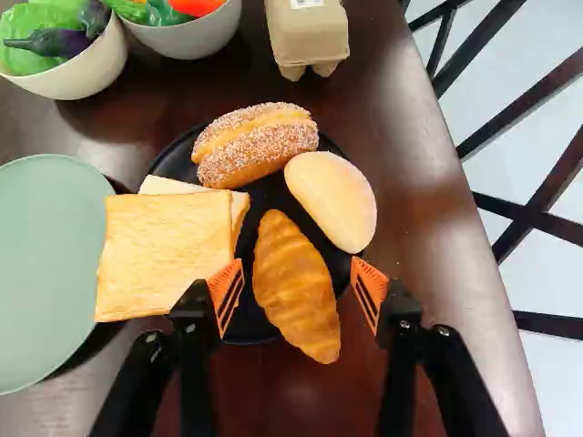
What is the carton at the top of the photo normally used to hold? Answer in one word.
Eggs
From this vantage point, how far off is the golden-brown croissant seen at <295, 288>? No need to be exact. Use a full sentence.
Seen from the camera, the golden-brown croissant seen at <295, 288> lies at a depth of 17 cm.
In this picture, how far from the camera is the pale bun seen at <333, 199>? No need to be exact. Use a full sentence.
The depth of the pale bun seen at <333, 199> is 19 cm.
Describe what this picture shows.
A gripper with orange-padded fingers is positioned around a croissant on a black plate of bread items, with a pale green plate, two bowls and a carton nearby on a dark wooden table.
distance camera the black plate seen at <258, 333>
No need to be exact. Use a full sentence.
The camera sees the black plate seen at <258, 333> at a depth of 21 cm.
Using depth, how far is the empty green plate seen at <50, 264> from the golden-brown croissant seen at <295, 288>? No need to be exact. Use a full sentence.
A straight line from the empty green plate seen at <50, 264> to the golden-brown croissant seen at <295, 288> would be 27 cm long.
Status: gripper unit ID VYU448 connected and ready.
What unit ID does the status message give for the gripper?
The gripper's unit ID is VYU448.
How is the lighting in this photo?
The scene is brightly lit, with soft glare reflecting off the dark table.
